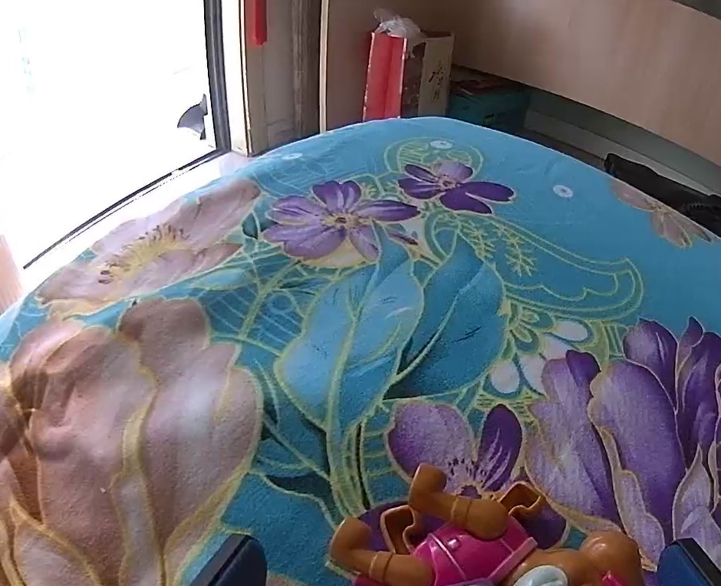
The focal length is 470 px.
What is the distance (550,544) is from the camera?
11.7cm

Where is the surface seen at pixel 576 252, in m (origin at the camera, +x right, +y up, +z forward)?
(0.112, 0.025, 0.231)

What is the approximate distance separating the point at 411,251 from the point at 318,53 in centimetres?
121.6

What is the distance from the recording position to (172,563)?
11.5 centimetres

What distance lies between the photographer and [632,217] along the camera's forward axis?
26.2 centimetres

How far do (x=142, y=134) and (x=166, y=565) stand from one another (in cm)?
165.2

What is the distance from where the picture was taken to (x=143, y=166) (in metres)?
1.462

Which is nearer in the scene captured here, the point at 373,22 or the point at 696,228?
the point at 696,228

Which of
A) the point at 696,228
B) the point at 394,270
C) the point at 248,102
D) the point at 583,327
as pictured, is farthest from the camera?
the point at 248,102

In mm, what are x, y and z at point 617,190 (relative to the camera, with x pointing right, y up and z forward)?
(171, 79, 287)

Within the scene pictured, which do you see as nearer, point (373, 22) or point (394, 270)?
point (394, 270)

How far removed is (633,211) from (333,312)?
8.28 inches

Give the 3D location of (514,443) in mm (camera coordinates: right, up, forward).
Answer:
(50, -49, 143)

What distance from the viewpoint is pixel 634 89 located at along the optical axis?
105.5 centimetres

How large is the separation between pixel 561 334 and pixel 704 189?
136.1 cm

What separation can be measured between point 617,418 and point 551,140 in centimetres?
152.1

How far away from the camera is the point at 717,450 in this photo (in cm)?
13.8

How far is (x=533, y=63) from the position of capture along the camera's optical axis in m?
1.235

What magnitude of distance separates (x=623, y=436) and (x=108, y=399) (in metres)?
0.189

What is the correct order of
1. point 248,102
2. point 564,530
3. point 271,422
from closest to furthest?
point 564,530
point 271,422
point 248,102

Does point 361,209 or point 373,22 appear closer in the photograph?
point 361,209

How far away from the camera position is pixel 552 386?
16.3 cm

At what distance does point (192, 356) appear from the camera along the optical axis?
0.167 meters
